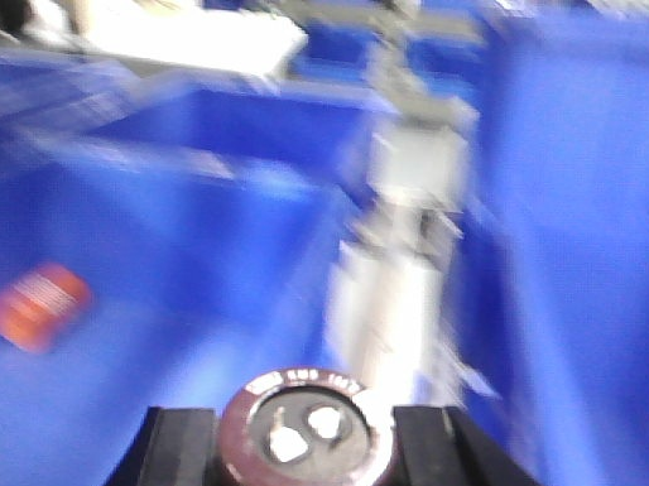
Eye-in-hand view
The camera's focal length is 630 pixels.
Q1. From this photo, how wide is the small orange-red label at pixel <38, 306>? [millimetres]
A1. About 61 millimetres.

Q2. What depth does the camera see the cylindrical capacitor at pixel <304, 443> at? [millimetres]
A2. About 100 millimetres.

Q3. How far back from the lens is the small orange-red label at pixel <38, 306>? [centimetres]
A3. The camera is 59.5 centimetres from the small orange-red label at pixel <38, 306>.

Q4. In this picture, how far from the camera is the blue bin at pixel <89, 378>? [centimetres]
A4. It's about 55.6 centimetres away.

